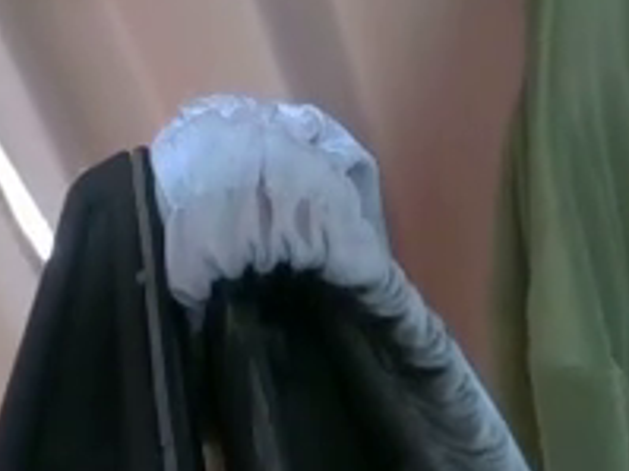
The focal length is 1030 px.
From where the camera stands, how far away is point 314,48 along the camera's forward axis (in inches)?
27.44

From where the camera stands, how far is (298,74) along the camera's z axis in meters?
0.70

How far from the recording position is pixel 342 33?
2.308ft

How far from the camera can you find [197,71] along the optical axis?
68.0 centimetres
